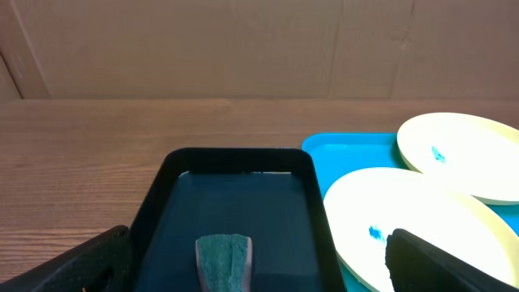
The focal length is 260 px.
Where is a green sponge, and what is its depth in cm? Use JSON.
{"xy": [224, 251], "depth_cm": 23.7}
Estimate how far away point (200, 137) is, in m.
0.46
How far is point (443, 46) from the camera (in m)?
0.55
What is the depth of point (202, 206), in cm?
31.9
